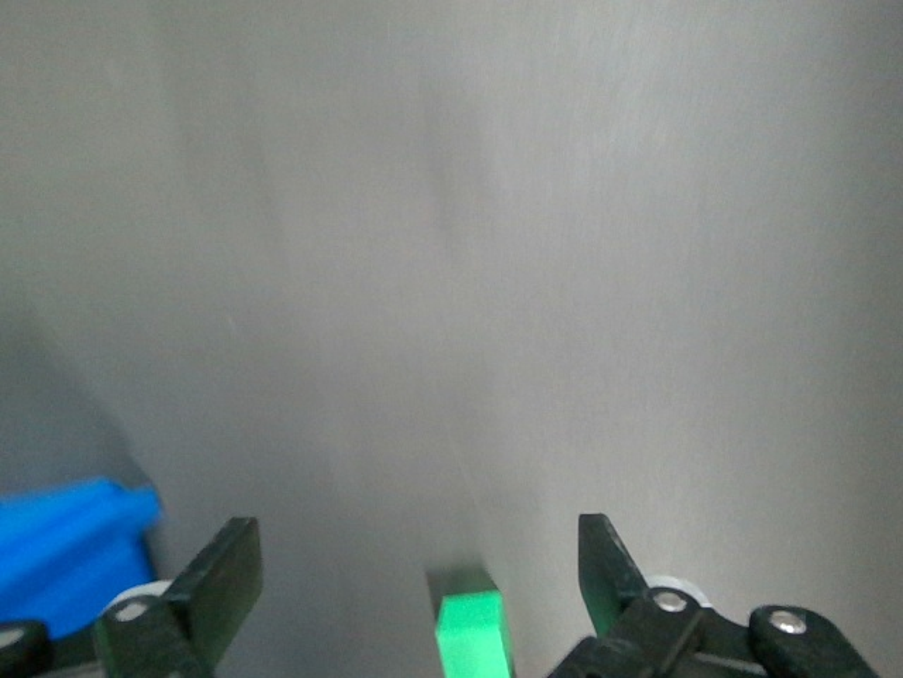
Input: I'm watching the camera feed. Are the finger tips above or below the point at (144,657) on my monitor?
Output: The finger tips appear above the point at (144,657) in the image.
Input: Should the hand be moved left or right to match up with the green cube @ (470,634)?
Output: Right, that's it.
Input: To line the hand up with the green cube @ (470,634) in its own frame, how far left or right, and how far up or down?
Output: Move 1.8 cm to the right and 10.2 cm down.
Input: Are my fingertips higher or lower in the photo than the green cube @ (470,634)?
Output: The fingertips are higher in the photo.
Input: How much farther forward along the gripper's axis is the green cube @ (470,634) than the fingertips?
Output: Roughly 11.7 cm.
